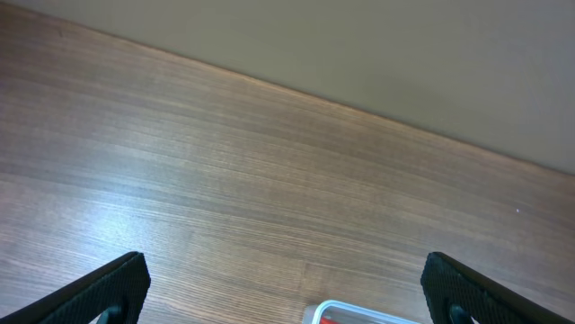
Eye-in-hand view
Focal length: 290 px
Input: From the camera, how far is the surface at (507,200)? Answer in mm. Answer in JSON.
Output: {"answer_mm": 511}
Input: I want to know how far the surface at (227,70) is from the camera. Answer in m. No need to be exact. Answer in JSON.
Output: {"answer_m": 0.53}
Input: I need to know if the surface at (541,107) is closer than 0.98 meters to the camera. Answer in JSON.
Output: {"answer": true}
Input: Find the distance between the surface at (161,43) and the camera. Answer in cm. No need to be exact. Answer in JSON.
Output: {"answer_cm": 51}
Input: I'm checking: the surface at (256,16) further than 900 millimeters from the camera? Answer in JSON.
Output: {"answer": false}
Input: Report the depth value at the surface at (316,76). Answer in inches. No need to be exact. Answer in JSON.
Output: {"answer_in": 20}
